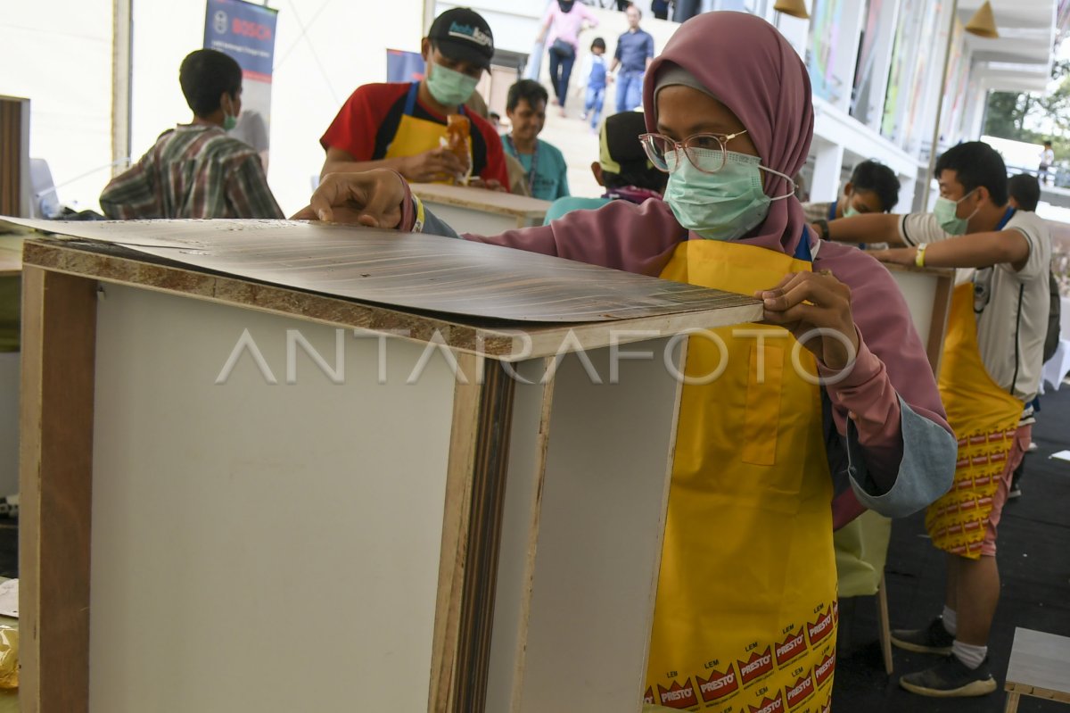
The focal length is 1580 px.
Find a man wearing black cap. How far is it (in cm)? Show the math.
Position in the image: (423, 112)
Edges: (320, 172), (493, 48)
Apparent size = √((493 - 320)² + (172 - 48)²) = 213 px
True size ≈ 58.6 cm
Depth = focal length × true size / apparent size = 1580 × 58.6 / 213 = 434.7 cm
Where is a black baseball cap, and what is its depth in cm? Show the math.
Position in the image: (464, 37)
Edges: (434, 18), (493, 54)
Apparent size = √((493 - 434)² + (54 - 18)²) = 69 px
True size ≈ 19.2 cm
Depth = focal length × true size / apparent size = 1580 × 19.2 / 69 = 439.7 cm
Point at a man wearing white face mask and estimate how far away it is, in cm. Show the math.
Position in the image: (974, 390)
Edges: (965, 694), (978, 141)
Apparent size = √((978 - 965)² + (694 - 141)²) = 553 px
True size ≈ 161.7 cm
Depth = focal length × true size / apparent size = 1580 × 161.7 / 553 = 462.0 cm
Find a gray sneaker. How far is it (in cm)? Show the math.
Position in the image: (950, 680)
Edges: (899, 682), (994, 679)
Apparent size = √((994 - 899)² + (682 - 679)²) = 95 px
True size ≈ 27.6 cm
Depth = focal length × true size / apparent size = 1580 × 27.6 / 95 = 459.0 cm
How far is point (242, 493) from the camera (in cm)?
222.4
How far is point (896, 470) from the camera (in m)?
2.581
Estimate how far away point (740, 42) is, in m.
2.695
